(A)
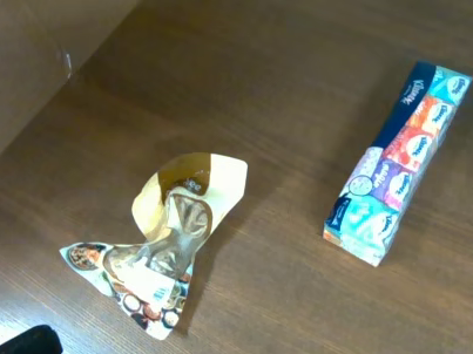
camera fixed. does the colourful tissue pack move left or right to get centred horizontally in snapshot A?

Left.

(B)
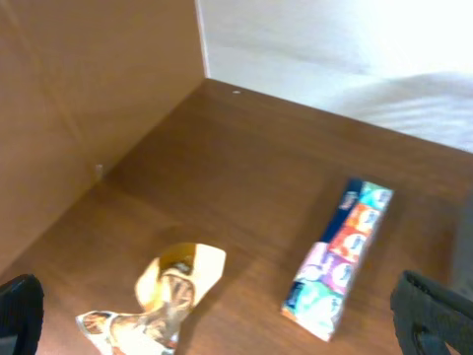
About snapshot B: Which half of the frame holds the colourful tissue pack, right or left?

Right.

